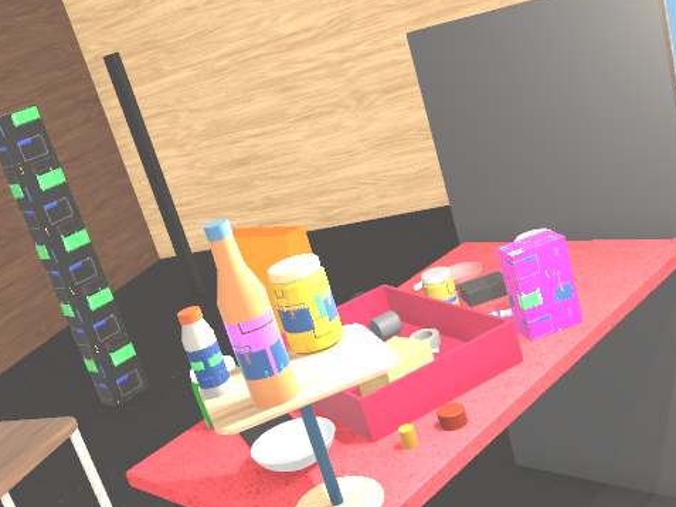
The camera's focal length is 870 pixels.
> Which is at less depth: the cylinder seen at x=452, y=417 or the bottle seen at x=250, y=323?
the bottle
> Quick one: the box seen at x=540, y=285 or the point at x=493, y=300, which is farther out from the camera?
the point at x=493, y=300
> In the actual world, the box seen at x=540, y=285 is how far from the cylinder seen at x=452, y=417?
about 0.32 meters
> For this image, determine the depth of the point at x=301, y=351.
about 1.16 meters
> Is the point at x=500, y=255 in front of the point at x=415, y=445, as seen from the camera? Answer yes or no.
no
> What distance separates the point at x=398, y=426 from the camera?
about 1.34 meters
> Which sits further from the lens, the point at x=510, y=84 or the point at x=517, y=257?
the point at x=510, y=84
